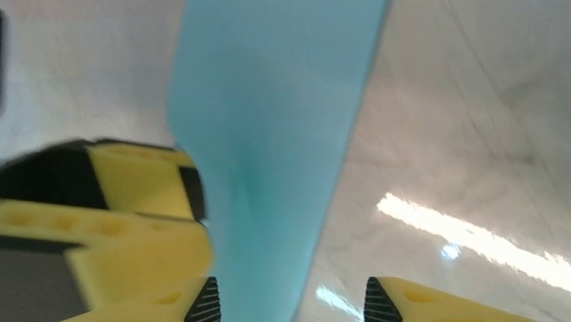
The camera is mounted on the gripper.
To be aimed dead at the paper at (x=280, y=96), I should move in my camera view up.
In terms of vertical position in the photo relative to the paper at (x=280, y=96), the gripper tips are further down.
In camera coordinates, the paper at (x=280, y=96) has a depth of 16.4cm.
